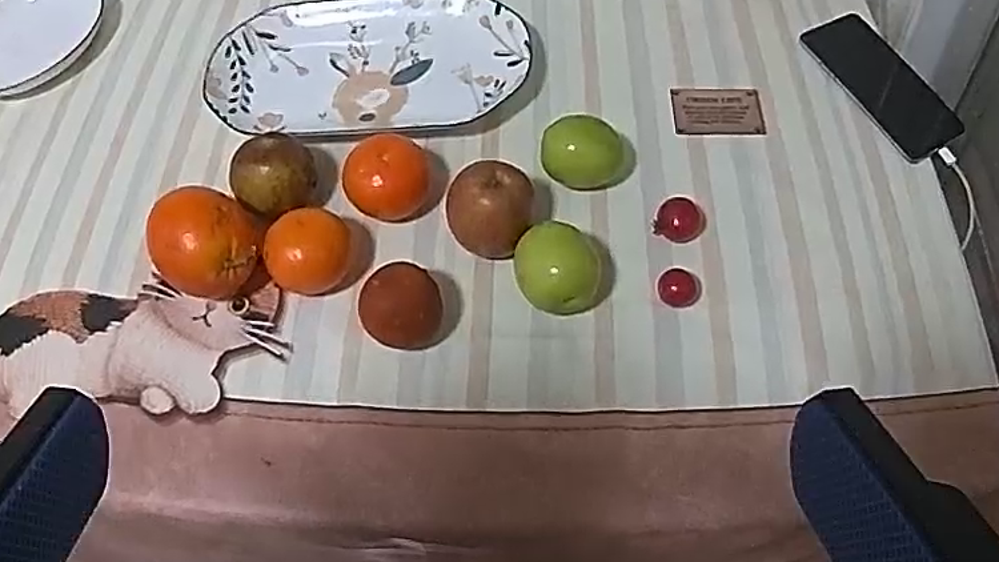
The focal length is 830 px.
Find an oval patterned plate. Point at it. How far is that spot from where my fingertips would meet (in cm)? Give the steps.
Where the fingertips would meet: at (458, 387), depth ≈ 12.9 cm
Oval patterned plate: at (390, 63), depth ≈ 69.9 cm
Forward = object depth - fingertip depth = 69.9 - 12.9 = 57.0 cm
Right of the fingertips ≈ -5.2 cm
Down from the fingertips ≈ -11.9 cm
Distance = √(forward² + right² + down²) = √(57.0² + (-5.2)² + (-11.9)²) = 58.5 cm
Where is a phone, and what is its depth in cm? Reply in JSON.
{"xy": [857, 56], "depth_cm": 65.3}
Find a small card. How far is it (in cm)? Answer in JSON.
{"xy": [702, 111], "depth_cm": 64.3}
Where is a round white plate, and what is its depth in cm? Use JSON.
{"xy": [28, 32], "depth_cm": 79.0}
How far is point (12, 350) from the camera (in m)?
0.56
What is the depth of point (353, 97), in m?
0.68
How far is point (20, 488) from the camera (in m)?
0.09
